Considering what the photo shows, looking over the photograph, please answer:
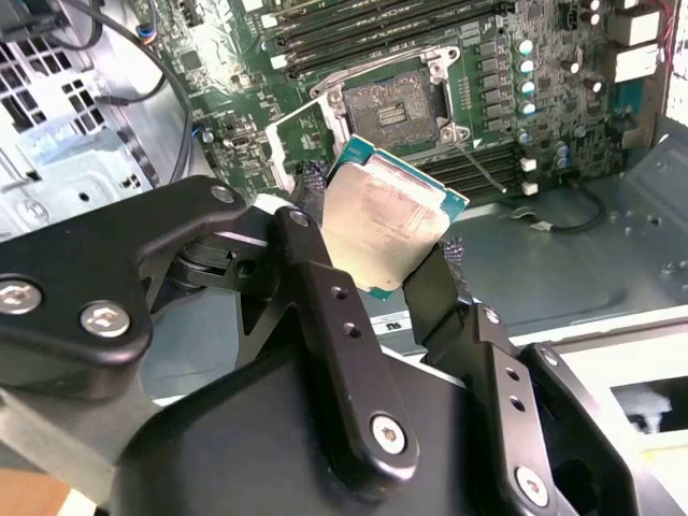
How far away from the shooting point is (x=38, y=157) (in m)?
0.25

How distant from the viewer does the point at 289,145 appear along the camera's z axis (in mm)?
318

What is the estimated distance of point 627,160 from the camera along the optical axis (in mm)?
314

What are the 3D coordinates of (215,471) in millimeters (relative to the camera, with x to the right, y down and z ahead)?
(-16, 27, 53)

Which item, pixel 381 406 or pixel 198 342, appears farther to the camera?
pixel 198 342

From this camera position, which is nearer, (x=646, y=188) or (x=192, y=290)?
(x=192, y=290)

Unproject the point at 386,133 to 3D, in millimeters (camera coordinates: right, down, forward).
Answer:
(32, -88, 308)

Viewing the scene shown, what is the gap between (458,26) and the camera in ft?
0.88

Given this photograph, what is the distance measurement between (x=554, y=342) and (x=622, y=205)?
126mm

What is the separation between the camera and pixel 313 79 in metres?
0.29

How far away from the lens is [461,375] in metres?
0.10

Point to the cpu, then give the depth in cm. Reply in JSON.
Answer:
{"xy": [382, 219], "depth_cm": 14.2}

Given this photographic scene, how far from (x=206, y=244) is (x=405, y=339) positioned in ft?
0.59

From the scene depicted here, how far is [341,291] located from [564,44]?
274 millimetres

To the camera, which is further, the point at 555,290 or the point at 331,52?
the point at 331,52

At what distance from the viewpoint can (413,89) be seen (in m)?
0.29

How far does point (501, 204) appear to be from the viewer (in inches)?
13.33

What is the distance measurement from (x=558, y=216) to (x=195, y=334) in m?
0.28
